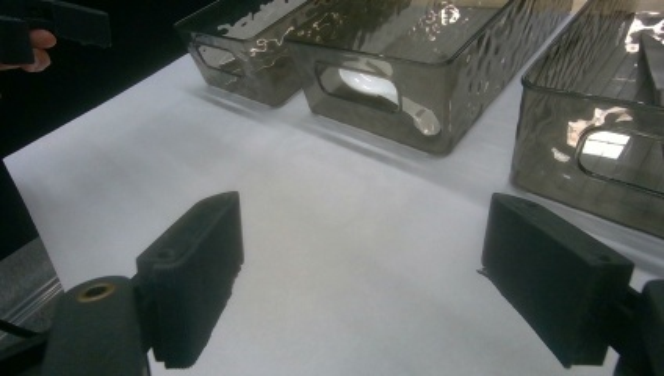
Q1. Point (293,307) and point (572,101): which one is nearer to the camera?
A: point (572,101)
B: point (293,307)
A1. A

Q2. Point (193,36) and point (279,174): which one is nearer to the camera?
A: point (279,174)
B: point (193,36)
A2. A

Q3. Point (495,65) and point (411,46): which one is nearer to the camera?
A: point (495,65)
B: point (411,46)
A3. A

